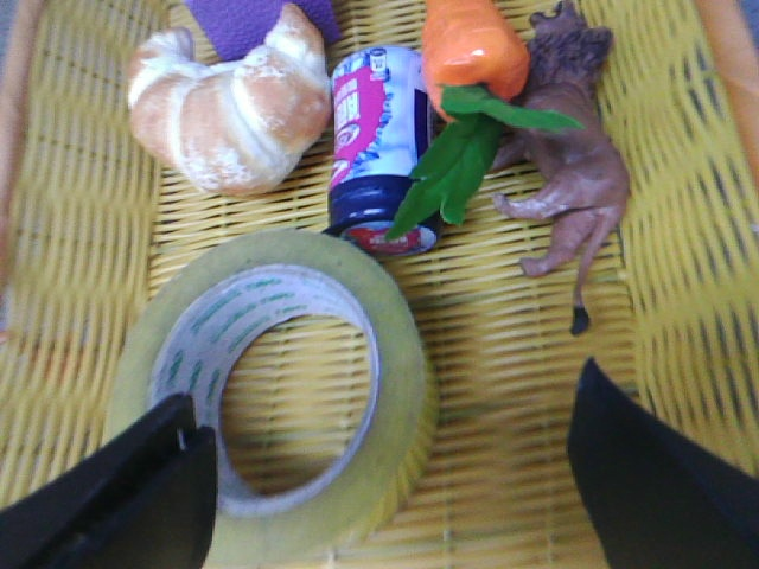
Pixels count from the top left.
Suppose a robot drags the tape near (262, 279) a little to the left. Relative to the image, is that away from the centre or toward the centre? Away from the centre.
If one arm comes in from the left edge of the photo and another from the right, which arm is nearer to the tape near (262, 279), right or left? Left.
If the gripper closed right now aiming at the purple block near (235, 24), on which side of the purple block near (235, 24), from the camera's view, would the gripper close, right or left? Right.
